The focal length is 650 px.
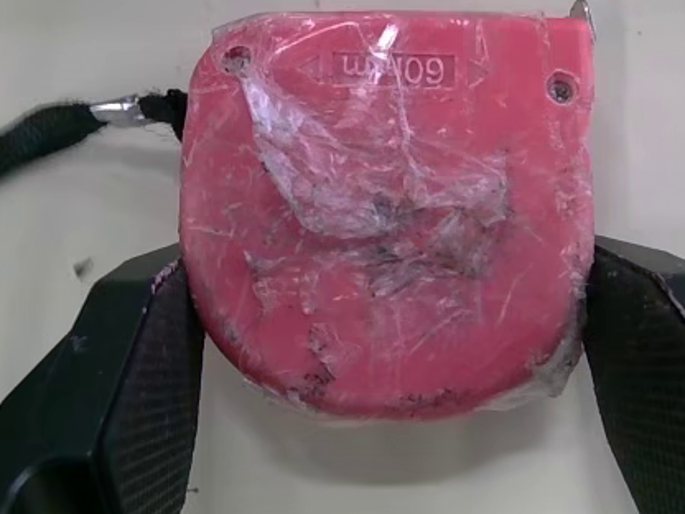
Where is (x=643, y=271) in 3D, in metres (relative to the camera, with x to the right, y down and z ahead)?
(0.037, 0.002, 0.081)

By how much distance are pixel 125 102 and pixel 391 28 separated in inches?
1.84

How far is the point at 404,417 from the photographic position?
0.274ft

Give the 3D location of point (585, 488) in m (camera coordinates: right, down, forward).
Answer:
(0.035, 0.033, 0.094)

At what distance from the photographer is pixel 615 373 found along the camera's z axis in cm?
8.9

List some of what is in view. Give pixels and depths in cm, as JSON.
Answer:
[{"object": "red tape measure", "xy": [381, 203], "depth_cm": 8.4}]

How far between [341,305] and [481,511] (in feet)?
0.13

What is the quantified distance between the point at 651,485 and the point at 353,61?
6.6 cm

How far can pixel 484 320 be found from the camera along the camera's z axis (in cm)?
8.4

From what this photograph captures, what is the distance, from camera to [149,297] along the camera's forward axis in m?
0.08

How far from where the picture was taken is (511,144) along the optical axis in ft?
0.28

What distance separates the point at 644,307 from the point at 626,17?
0.05 metres

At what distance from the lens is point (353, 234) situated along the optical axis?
8.4cm

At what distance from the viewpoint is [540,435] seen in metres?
0.10

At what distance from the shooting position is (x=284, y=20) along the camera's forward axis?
0.294 ft
